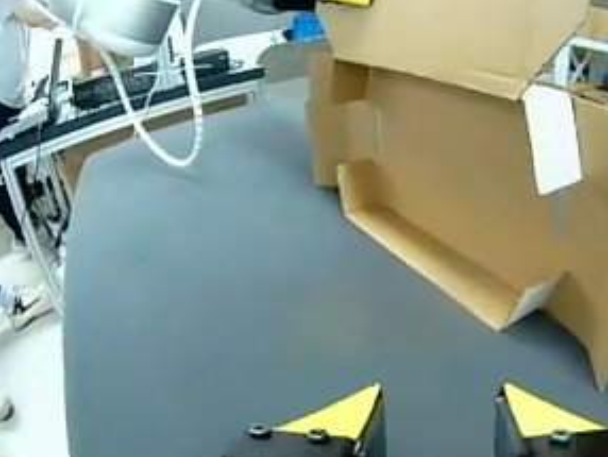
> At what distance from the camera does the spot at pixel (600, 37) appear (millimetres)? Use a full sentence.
The spot at pixel (600, 37) has a depth from the camera of 2166 millimetres.
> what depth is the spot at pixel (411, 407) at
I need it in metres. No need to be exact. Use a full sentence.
The z-distance from the camera to the spot at pixel (411, 407) is 0.21 metres.
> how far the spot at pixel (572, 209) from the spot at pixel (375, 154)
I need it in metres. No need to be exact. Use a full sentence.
The spot at pixel (375, 154) lies at a distance from the spot at pixel (572, 209) of about 0.20 metres.
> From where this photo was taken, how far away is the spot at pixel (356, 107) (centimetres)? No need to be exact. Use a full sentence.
The z-distance from the camera to the spot at pixel (356, 107) is 38 centimetres.
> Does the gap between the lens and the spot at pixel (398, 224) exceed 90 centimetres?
no
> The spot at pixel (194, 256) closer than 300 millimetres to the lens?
no
